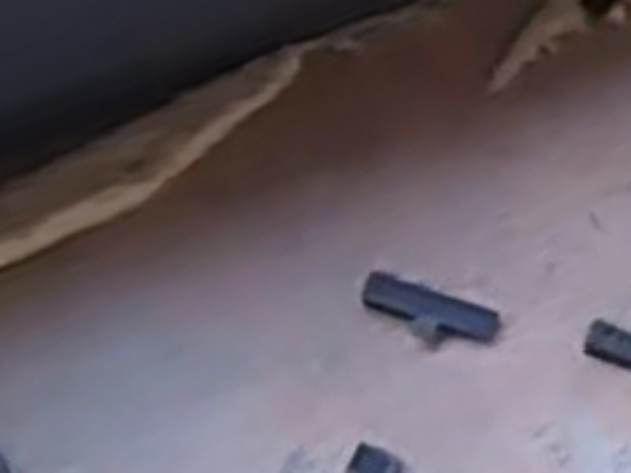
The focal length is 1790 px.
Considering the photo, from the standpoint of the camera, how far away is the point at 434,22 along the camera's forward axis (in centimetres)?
46.9

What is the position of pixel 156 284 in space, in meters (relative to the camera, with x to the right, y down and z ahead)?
(-0.038, 0.012, 0.438)

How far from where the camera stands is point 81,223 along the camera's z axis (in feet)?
1.457

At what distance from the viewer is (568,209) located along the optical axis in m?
0.448

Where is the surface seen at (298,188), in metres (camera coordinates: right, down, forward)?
(-0.004, -0.012, 0.448)

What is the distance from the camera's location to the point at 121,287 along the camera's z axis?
43.8 cm

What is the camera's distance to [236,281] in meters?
0.437

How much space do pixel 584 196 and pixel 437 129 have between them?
4.1 cm

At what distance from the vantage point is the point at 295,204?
0.445 metres

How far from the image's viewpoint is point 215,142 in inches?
17.80

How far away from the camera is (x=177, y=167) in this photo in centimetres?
45.0

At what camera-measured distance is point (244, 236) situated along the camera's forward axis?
1.451ft

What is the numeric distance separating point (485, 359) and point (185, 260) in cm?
7.7

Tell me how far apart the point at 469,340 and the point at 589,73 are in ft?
0.274

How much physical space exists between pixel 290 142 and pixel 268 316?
0.048 metres

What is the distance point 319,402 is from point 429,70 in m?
0.095

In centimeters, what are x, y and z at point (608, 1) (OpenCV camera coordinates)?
(7.7, -6.2, 46.7)

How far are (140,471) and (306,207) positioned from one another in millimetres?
77
